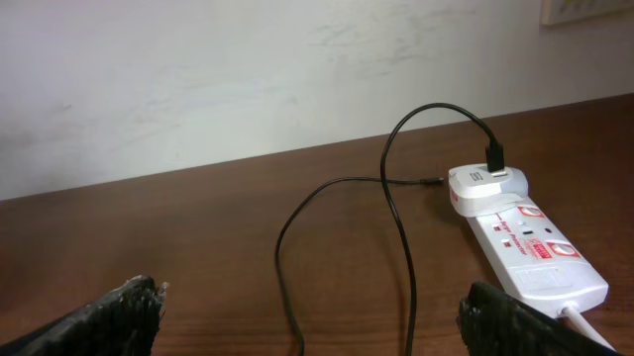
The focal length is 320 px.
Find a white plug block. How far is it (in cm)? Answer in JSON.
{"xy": [545, 272], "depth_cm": 25.2}
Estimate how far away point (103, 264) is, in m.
0.437
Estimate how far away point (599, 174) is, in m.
0.381
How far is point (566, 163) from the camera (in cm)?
41.2
